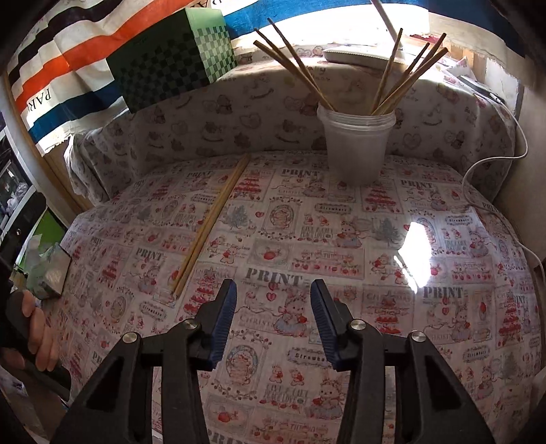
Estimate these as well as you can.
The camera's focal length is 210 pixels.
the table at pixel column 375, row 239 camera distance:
204 millimeters
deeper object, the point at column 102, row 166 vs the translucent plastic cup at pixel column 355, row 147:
The point at column 102, row 166
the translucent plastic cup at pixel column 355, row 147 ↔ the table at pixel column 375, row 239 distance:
106 millimeters
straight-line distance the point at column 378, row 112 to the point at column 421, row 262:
162 millimeters
